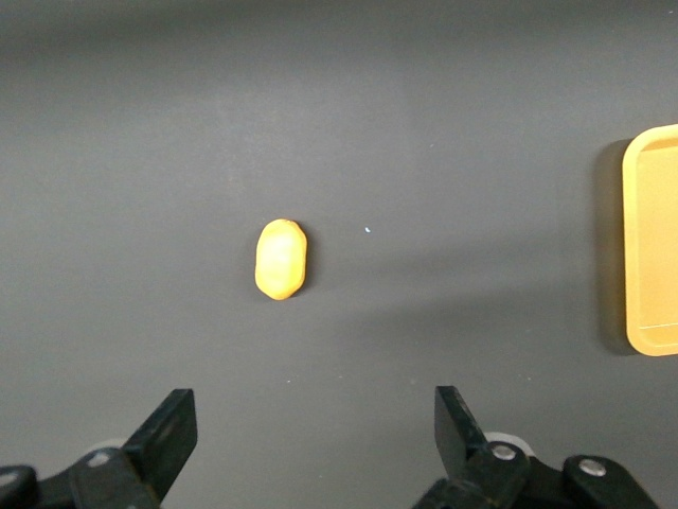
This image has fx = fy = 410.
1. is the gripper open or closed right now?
the gripper is open, with its two black fingers spread apart.
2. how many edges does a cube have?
twelve edges
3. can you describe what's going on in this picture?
a small, smooth yellow lump sits on a plain grey surface, with part of a yellow tray showing at the right edge. two black gripper fingers reach in from the bottom, and nothing is between their tips.
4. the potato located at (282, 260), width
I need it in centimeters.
5.8 centimeters.
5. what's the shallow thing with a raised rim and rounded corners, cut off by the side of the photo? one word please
tray
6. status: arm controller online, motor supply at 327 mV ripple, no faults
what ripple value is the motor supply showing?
the motor supply ripple is at 327 mV.
